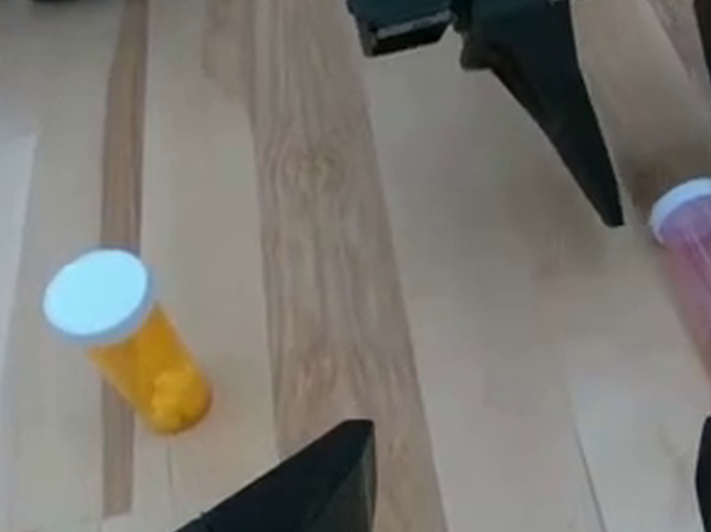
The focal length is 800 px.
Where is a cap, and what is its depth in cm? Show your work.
Pixel: (99, 300)
Opposite edges: (45, 297), (153, 297)
Apparent span = 153 - 45 = 108 px
Actual span ≈ 2.7 cm
Distance from the camera = focal length * actual span / apparent span = 800 * 2.7 / 108 = 20.0 cm
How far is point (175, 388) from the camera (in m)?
0.235
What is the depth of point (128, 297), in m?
0.199
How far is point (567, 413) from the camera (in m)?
0.244
